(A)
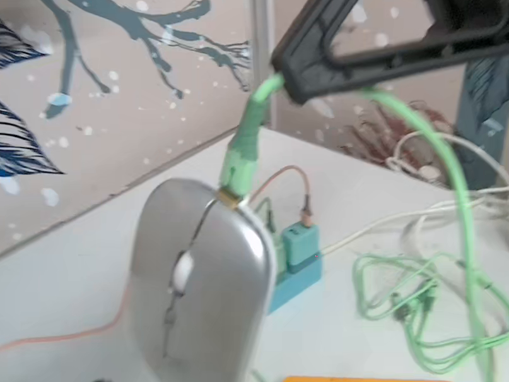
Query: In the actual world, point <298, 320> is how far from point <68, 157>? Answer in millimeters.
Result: 421
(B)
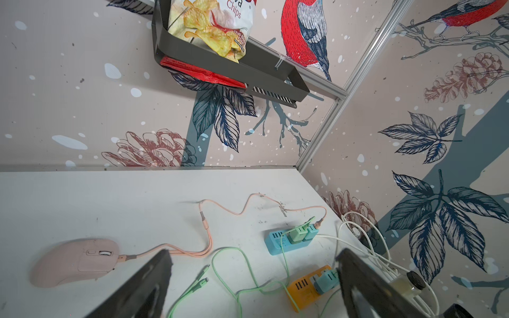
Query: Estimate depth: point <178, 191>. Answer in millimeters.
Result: 530
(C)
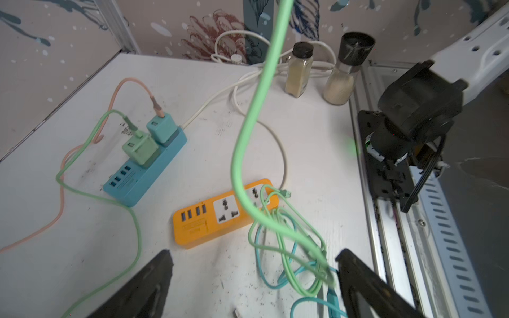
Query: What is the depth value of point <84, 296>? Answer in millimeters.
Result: 241
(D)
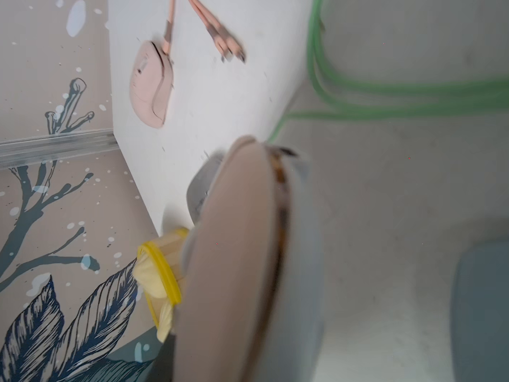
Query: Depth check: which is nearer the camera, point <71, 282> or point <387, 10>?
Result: point <387, 10>
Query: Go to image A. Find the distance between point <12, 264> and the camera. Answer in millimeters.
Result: 598
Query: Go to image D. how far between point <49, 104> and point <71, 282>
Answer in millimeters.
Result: 367
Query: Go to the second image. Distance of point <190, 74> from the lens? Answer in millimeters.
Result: 343
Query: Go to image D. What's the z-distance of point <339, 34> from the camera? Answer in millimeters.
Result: 133
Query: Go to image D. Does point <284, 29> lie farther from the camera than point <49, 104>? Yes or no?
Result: No
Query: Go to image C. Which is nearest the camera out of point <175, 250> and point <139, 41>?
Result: point <175, 250>
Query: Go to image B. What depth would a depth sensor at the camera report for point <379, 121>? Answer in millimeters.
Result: 733
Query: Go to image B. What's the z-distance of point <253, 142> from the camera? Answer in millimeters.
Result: 772
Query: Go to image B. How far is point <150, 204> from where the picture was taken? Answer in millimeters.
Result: 461
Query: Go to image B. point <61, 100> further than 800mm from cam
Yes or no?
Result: No
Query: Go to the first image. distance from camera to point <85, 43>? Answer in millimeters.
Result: 653
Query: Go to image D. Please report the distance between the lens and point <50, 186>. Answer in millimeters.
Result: 496
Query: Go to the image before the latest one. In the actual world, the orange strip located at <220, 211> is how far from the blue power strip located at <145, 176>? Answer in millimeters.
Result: 148
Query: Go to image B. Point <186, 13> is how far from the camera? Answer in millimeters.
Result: 332
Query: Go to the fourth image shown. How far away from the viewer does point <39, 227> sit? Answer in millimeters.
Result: 442
